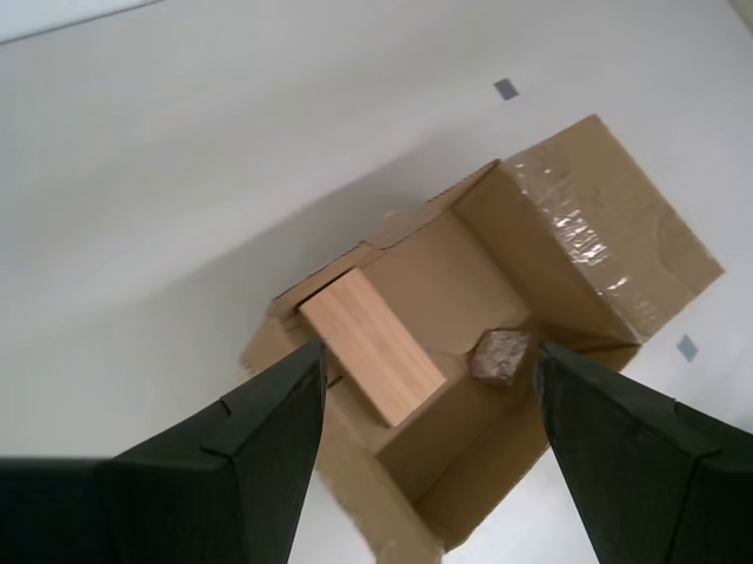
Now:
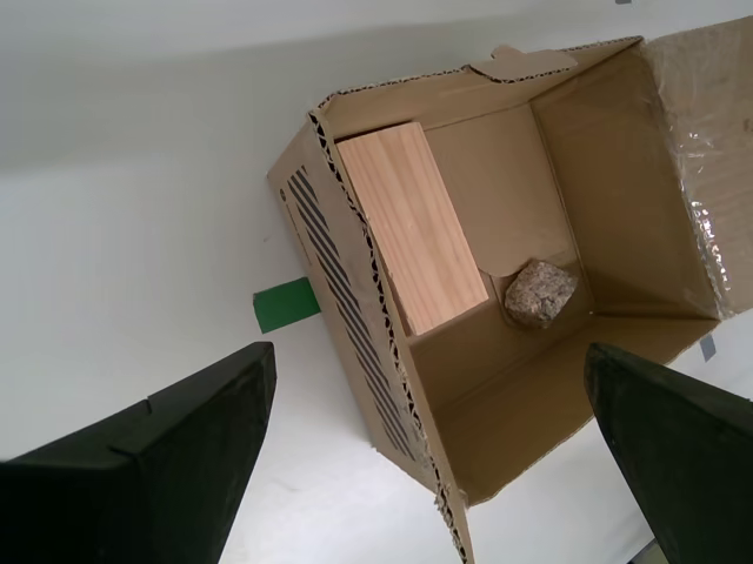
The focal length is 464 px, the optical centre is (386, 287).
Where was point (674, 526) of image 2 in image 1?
on the gripper
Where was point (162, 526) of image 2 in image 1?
on the gripper
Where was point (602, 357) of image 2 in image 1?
on the gripper
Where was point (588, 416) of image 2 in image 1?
[537, 457]
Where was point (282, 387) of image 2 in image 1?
[312, 488]
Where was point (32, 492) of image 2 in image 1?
on the gripper
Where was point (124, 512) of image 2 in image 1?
on the gripper
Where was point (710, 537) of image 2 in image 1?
on the gripper
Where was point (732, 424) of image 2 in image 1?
on the gripper
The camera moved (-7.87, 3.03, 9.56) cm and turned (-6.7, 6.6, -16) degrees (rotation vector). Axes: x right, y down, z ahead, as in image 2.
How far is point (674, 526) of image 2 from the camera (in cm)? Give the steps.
Match in image 1: it moves with the camera, so can't triangulate
Depth by eye ≈ 7.8 cm
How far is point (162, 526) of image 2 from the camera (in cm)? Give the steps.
Match in image 1: it moves with the camera, so can't triangulate
Depth by eye ≈ 6.3 cm
